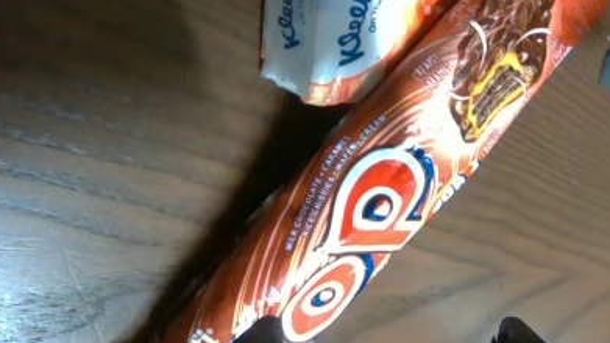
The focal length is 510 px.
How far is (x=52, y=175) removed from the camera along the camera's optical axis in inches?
4.89

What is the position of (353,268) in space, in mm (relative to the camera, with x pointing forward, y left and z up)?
(141, -14, -27)

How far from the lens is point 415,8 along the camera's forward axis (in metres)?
0.123

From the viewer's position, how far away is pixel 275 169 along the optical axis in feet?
0.505

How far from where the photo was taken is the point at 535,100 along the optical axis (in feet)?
0.696

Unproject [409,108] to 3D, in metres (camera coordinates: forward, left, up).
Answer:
(0.127, -0.027, 0.016)

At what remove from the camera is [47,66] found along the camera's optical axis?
0.116 metres

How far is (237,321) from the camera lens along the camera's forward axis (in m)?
0.136

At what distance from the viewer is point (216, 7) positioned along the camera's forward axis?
12.9 centimetres

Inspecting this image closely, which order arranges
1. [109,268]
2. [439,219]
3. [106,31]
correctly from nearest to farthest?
[106,31]
[109,268]
[439,219]

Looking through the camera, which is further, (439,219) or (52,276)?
(439,219)

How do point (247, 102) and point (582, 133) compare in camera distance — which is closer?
point (247, 102)

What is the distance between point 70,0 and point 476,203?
0.167 meters

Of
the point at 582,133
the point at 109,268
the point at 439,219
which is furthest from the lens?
the point at 582,133

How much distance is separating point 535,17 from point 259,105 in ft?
0.263

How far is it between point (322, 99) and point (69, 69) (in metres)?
0.055

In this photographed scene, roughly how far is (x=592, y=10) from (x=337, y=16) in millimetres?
84

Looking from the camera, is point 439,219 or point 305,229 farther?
point 439,219

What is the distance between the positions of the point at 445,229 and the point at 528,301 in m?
0.105

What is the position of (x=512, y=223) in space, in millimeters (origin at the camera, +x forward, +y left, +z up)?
(236, -101, -26)

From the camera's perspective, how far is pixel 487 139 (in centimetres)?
13.9

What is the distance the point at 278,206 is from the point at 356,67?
42mm

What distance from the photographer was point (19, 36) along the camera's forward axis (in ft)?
0.366
